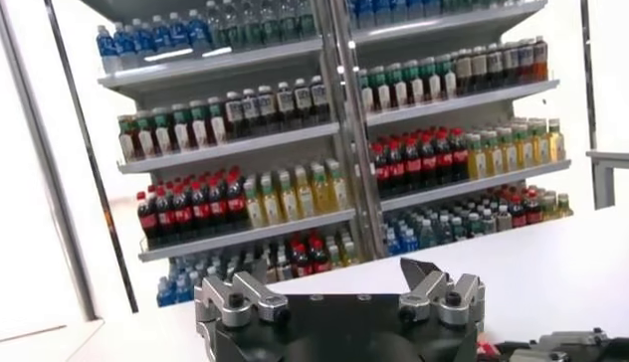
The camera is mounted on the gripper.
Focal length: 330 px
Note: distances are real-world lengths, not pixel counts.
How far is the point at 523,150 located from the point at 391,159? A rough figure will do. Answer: 0.6 m
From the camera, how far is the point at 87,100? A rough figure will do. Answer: 1.8 m
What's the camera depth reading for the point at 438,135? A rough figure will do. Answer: 1.4 m
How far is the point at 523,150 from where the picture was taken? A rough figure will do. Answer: 1.4 m
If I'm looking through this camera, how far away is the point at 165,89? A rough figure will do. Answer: 1.5 m
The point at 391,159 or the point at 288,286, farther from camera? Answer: the point at 391,159
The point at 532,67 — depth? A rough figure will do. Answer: 1.4 m
